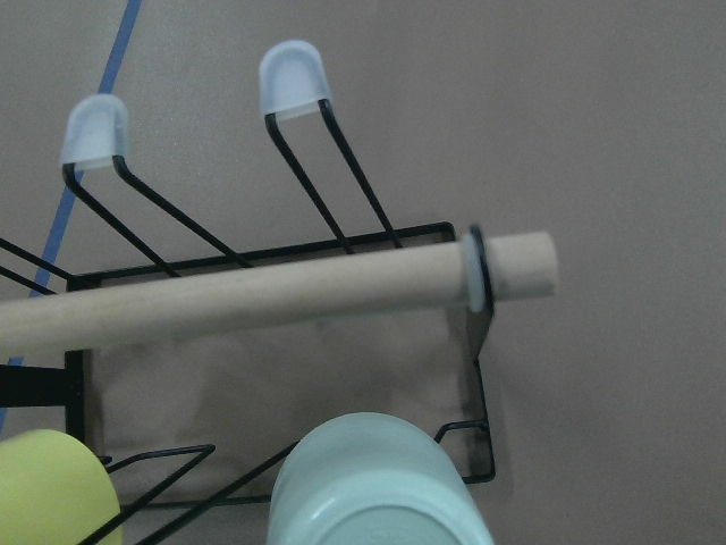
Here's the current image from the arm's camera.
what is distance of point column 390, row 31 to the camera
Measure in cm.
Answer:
32.7
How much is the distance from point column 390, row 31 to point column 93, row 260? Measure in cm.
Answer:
23.2
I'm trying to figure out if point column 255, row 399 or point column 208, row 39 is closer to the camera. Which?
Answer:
point column 255, row 399
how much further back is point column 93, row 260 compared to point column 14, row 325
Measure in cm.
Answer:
20.4
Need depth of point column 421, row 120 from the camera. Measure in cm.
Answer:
31.1
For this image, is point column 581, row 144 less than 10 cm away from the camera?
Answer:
no
